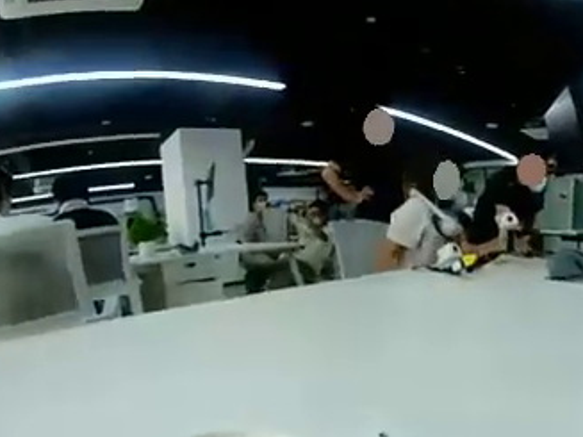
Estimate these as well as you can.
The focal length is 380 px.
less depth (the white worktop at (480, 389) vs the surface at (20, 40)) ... the white worktop at (480, 389)
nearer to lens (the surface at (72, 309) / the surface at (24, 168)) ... the surface at (72, 309)
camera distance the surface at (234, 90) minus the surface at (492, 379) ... 13.2 feet
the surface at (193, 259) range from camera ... 8.4 feet
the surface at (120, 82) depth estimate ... 11.9 feet
